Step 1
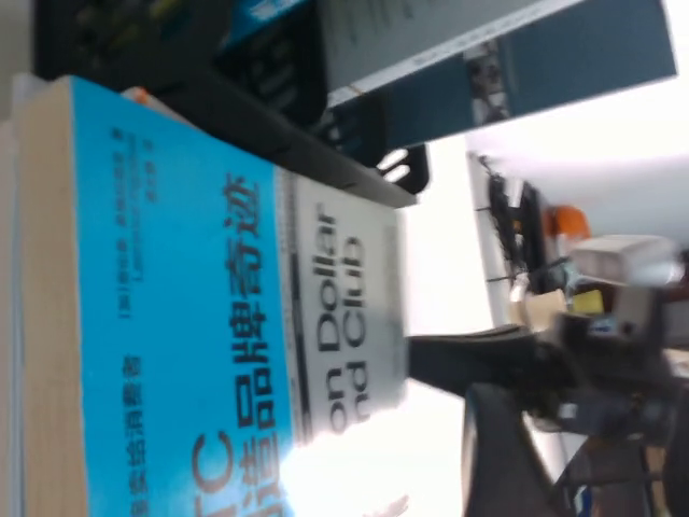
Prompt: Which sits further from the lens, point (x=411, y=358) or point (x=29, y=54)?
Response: point (x=411, y=358)

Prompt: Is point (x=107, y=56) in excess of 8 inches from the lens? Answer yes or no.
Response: yes

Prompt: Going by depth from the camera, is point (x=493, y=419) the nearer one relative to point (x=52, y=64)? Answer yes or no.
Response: yes

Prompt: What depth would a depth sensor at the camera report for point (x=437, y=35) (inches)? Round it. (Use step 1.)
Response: 12

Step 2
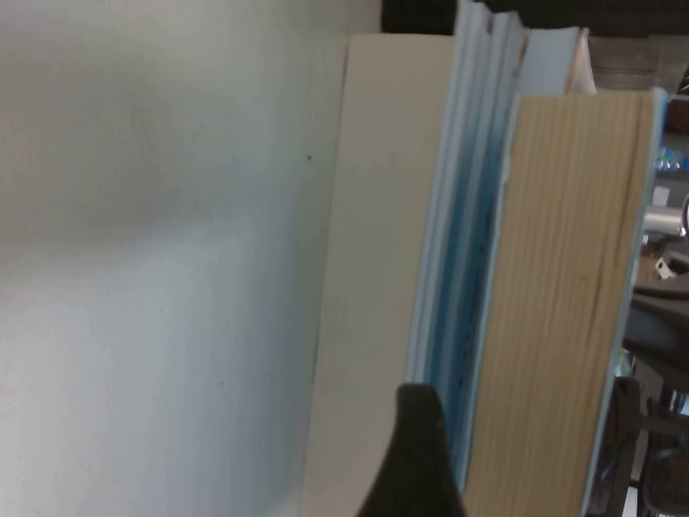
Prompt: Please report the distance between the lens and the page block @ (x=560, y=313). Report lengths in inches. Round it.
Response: 5

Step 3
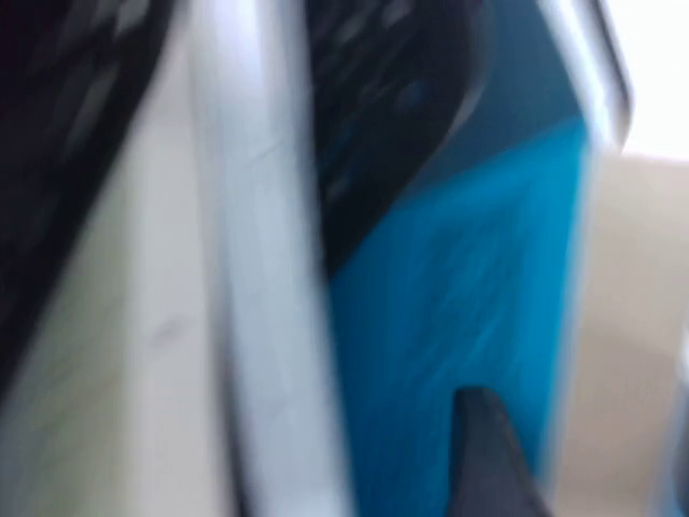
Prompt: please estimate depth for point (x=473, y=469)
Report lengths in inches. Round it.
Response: 3

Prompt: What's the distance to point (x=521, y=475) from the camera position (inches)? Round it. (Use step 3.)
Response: 3

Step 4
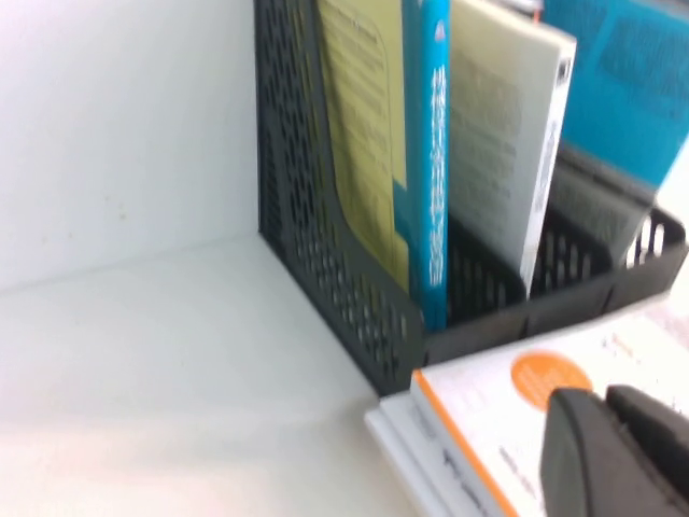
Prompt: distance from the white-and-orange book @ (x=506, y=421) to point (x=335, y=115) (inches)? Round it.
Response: 9

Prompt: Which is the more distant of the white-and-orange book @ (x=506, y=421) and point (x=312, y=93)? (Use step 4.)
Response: point (x=312, y=93)

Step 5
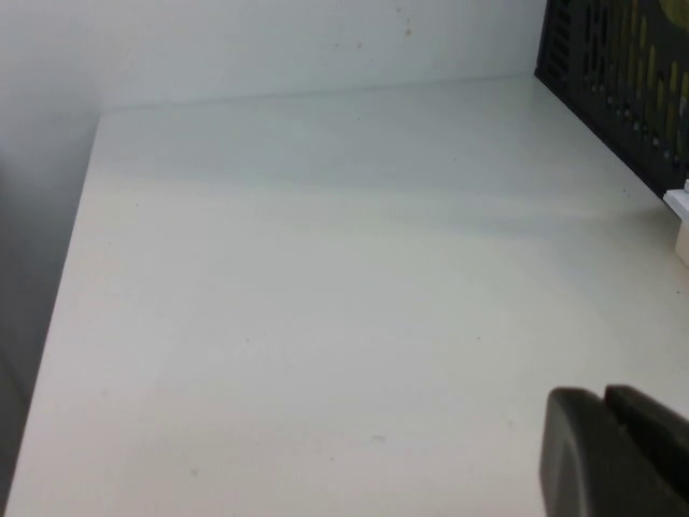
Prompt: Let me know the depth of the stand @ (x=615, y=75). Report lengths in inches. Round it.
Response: 20

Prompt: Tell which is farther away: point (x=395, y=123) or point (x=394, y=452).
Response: point (x=395, y=123)

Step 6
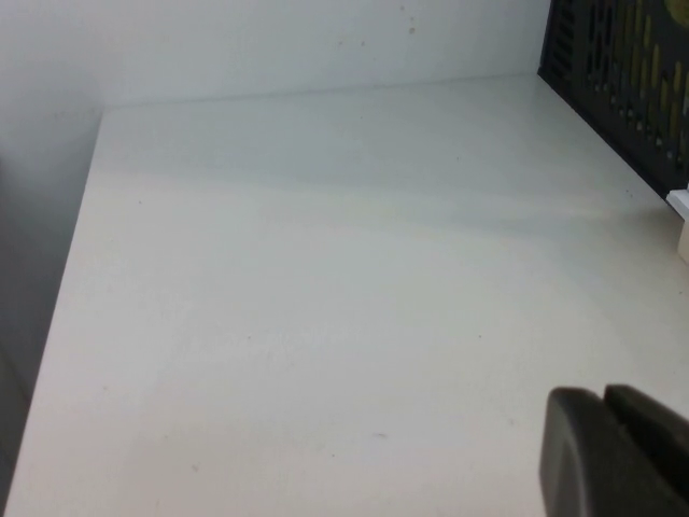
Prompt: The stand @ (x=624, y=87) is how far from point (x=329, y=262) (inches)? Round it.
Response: 11

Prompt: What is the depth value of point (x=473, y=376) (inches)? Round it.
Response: 13

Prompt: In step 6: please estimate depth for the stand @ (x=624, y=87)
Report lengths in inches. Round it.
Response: 19

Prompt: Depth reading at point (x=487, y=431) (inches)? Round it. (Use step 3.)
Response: 4

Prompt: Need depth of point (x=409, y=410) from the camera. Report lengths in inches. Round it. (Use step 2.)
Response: 4

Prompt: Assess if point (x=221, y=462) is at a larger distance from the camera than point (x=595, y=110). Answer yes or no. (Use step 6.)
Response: no

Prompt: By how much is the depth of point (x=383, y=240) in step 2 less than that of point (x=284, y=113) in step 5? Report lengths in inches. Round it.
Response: 13

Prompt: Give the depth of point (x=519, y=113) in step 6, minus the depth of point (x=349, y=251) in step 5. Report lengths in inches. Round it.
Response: 6

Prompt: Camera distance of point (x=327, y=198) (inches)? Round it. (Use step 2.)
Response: 9

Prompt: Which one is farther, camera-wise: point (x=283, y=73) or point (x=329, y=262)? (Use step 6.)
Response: point (x=283, y=73)

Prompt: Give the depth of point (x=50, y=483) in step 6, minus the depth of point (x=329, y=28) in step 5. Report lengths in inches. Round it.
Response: -11

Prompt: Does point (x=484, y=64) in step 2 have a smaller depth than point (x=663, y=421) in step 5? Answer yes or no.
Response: no

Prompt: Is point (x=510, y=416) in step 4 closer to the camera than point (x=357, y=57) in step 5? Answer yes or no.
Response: yes

